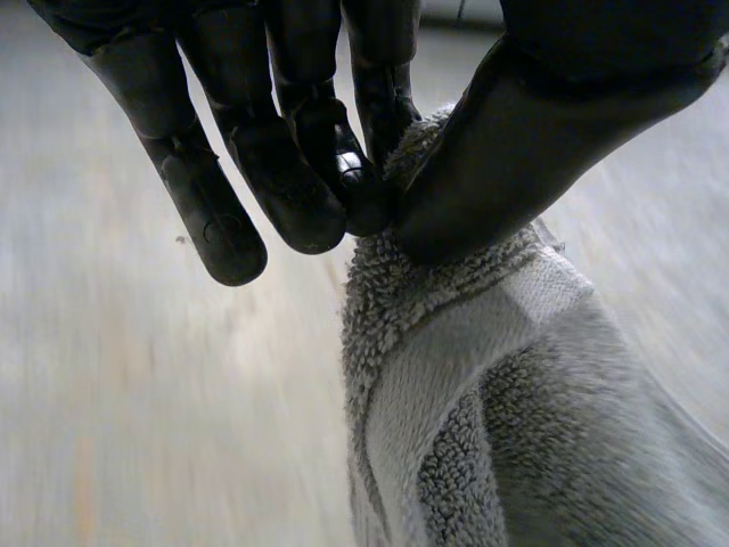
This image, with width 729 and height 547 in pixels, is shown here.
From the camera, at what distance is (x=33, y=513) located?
41.1 cm

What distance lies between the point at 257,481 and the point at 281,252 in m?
0.320

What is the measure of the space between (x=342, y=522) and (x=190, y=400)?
213 millimetres

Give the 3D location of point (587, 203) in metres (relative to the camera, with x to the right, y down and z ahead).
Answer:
(0.493, -0.165, 0.991)

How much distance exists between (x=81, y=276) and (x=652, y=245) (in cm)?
104.1

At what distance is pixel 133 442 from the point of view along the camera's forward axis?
18.30 inches

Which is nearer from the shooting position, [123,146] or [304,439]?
[304,439]

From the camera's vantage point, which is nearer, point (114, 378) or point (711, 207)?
point (114, 378)

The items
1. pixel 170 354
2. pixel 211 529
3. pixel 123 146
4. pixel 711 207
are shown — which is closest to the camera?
pixel 211 529

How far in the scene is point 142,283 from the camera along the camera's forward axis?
59.1cm

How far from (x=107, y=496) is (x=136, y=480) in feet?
0.087

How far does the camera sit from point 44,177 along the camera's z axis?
0.678 m

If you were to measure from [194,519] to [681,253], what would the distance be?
3.333 ft

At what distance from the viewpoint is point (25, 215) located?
0.633m

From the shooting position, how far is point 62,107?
781mm

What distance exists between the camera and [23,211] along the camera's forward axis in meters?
0.637

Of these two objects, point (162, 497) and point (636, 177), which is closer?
point (162, 497)

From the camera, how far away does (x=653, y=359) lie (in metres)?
0.720

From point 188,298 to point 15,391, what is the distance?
206mm

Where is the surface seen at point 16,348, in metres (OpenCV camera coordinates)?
(-0.404, 0.082, 0.513)

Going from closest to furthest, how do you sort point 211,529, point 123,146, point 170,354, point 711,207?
point 211,529 < point 170,354 < point 123,146 < point 711,207

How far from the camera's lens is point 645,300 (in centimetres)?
81.7

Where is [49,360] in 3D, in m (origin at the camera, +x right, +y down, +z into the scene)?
(-0.362, 0.096, 0.508)
